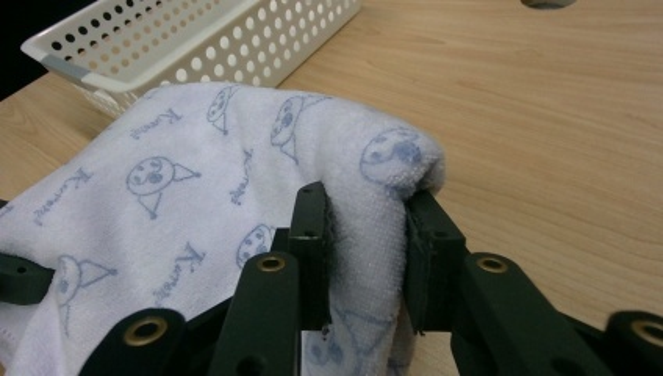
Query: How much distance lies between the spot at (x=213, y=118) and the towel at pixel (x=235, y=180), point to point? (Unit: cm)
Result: 4.6 cm
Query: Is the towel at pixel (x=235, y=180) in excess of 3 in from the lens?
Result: yep
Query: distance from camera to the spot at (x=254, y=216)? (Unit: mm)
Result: 123 mm
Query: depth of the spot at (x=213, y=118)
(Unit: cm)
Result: 16.5 cm
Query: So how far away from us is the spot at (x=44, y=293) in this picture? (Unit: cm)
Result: 13.1 cm
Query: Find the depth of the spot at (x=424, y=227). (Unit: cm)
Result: 7.7 cm
